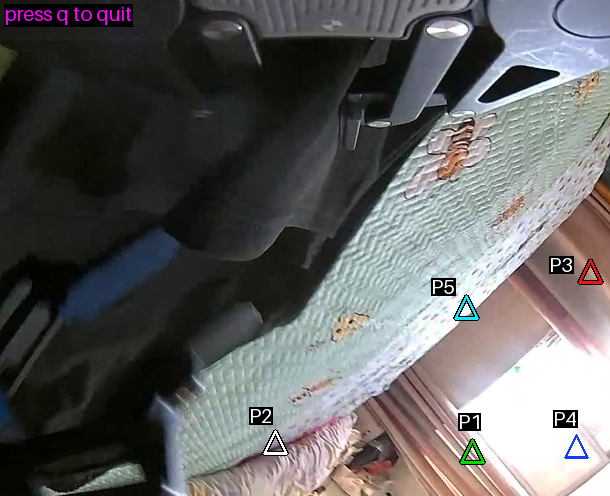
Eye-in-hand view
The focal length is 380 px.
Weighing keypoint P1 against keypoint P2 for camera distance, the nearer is keypoint P2.
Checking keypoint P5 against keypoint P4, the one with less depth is keypoint P5.
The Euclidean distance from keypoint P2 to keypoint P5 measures 0.86 m.
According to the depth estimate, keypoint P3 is 1.80 m from the camera.
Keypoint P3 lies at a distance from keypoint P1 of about 1.36 m.
